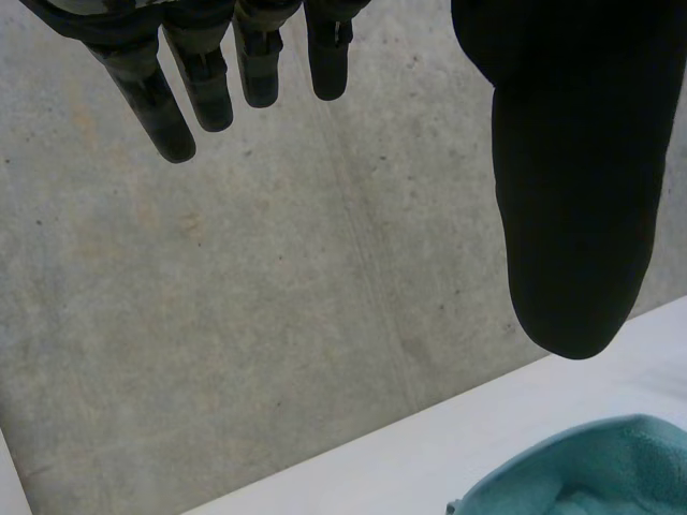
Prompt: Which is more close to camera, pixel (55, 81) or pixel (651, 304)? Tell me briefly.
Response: Going with pixel (55, 81).

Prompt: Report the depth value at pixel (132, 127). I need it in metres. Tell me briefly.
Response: 0.616 m from the camera.

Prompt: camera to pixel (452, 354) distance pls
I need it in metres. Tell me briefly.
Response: Roughly 0.725 m from the viewpoint.

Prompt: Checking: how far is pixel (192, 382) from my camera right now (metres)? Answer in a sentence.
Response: That's 0.630 m.

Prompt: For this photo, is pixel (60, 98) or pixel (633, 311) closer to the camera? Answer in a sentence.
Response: It looks like pixel (60, 98) is nearer.

